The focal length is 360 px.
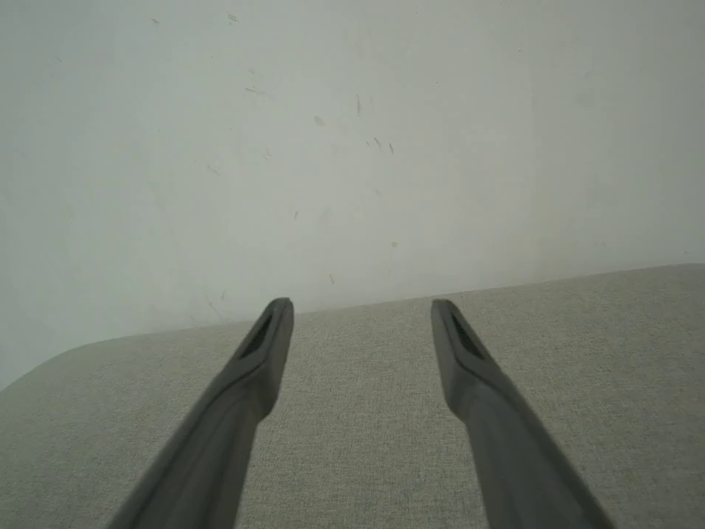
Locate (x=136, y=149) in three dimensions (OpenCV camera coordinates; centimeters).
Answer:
(-36.5, -19.4, 61.7)

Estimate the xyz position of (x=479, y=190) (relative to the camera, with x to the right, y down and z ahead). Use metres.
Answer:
(0.187, -0.109, 0.531)

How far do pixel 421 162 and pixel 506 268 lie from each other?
21.8 centimetres

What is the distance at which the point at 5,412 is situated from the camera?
0.472m

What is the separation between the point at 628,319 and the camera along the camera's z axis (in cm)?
33.7

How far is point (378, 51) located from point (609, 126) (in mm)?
321

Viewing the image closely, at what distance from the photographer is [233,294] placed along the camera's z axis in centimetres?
70.7

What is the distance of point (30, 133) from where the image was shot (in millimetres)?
646

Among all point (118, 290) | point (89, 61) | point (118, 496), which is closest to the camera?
point (118, 496)

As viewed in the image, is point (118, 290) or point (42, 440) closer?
point (42, 440)

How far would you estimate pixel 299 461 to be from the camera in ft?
0.883

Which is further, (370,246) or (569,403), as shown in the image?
(370,246)

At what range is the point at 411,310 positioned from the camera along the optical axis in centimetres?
45.3

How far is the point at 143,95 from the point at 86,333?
1.903ft

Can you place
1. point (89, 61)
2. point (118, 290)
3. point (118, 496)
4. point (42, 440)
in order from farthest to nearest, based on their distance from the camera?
point (118, 290) > point (89, 61) > point (42, 440) > point (118, 496)

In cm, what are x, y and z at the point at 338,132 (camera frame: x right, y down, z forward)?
(-2.2, -19.5, 53.7)

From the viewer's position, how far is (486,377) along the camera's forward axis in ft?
0.252

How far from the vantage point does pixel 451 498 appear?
22.0 centimetres

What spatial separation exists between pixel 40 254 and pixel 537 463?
0.990 m

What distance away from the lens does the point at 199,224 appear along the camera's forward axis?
65.5 cm

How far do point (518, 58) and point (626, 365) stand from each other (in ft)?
1.258

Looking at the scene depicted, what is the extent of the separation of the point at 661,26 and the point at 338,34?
39.6cm

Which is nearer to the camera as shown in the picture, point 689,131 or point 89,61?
point 689,131
